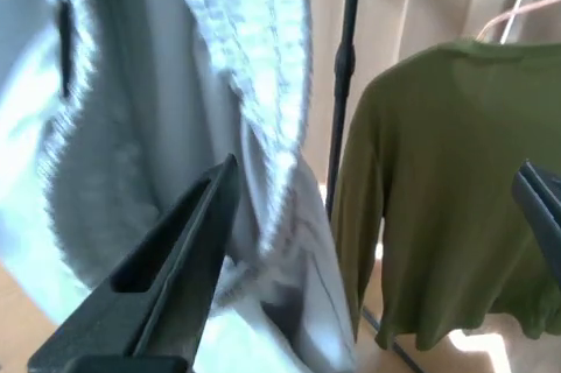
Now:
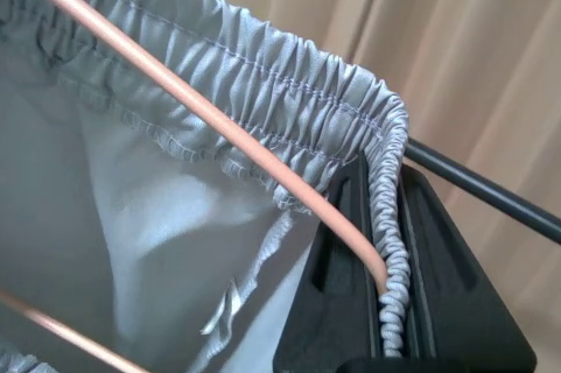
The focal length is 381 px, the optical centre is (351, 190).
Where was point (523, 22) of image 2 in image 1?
out of view
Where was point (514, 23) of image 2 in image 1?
out of view
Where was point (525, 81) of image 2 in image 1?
out of view
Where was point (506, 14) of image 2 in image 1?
out of view
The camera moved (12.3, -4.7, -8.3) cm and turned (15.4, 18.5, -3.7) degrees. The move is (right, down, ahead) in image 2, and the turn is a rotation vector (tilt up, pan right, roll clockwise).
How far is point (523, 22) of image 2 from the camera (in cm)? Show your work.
Match in image 1: out of view, so can't triangulate
Depth ≈ 50.0 cm
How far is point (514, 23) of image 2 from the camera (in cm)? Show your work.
Match in image 1: out of view, so can't triangulate
Depth ≈ 50.4 cm
